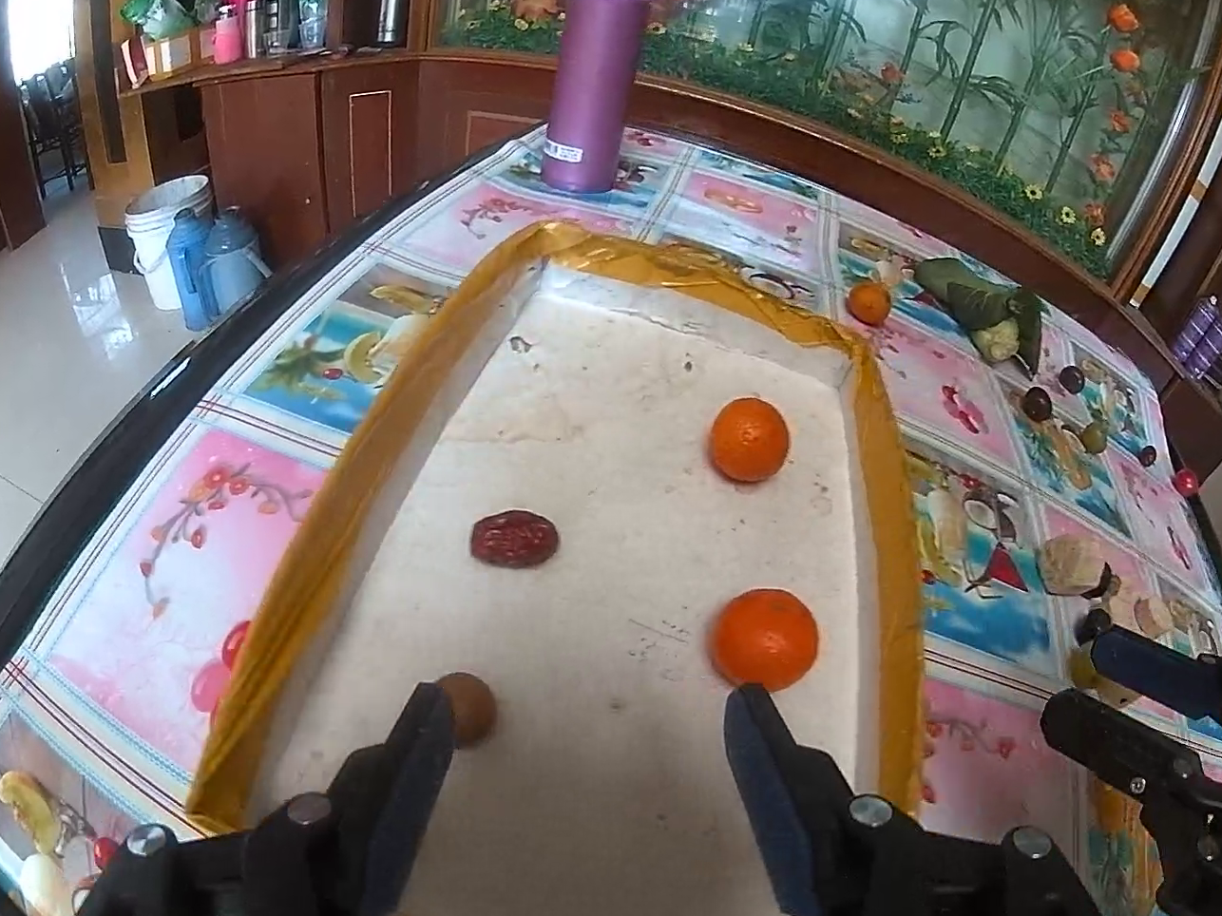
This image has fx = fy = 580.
Prompt: Before I pick it up, is the red date wider than 4 centimeters? Answer yes or no.
Response: No.

Prompt: How far away from the viewer does the purple flask sit?
Response: 36.2 centimeters.

Prompt: Estimate depth: the red date.
Response: 19.2 centimeters.

Prompt: what's the real distance the small brown fruit @ (470, 709) to the red date @ (513, 541)
Response: 6.1 centimeters.

Prompt: Looking at this picture, how long is the red date?
Response: 3.1 centimeters.

